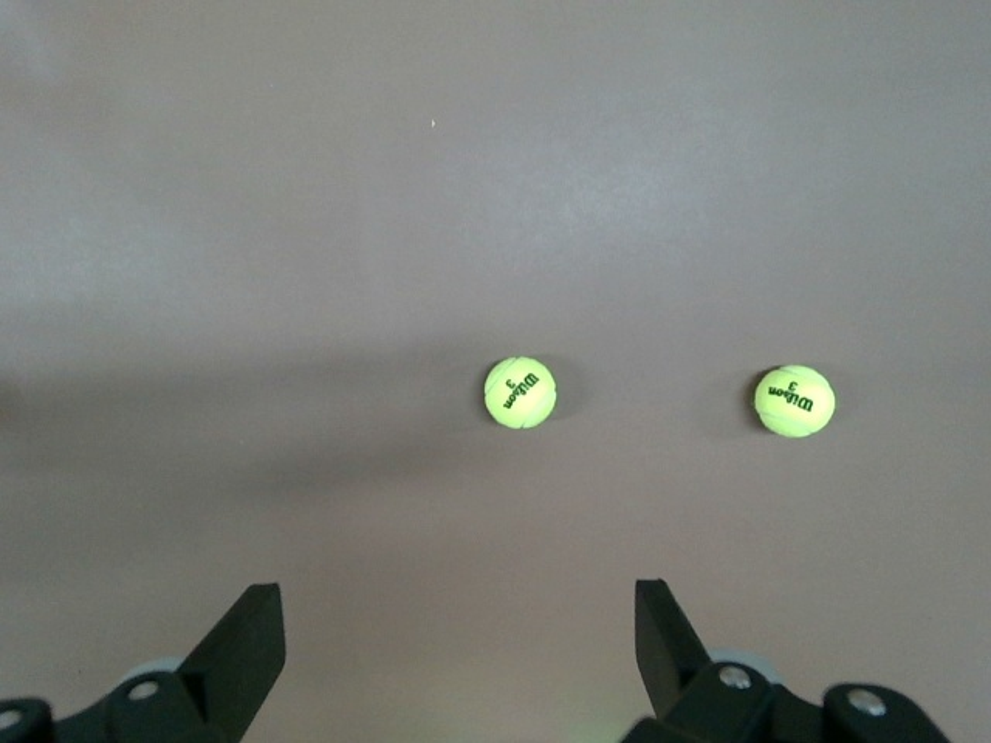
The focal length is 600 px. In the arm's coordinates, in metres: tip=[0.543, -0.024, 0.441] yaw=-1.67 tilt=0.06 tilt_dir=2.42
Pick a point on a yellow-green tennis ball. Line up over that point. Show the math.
Yellow-green tennis ball: at (521, 390)
Where the gripper would land: (499, 365)
Offset right in the image ≈ 0.020 m
Offset up in the image ≈ -0.020 m
Image right, in the arm's axes = (cos(yaw), sin(yaw)) = (cos(-1.67), sin(-1.67)) = (-0.099, -0.995)
Image up, in the arm's axes = (-sin(yaw), cos(yaw)) = (0.995, -0.099)
Move = offset right × image right + offset up × image up = 0.020 × (-0.099, -0.995) + (-0.020) × (0.995, -0.099) = (-0.022, -0.018) m
Goal = tip + move = (0.543, -0.024) + (-0.022, -0.018) = (0.521, -0.042) m
Length of the move = √((-0.022)² + (-0.018)²) = 0.028 m
Lined up to begin with (within 0.02 m)? 0.028 ≥ 0.02, so no
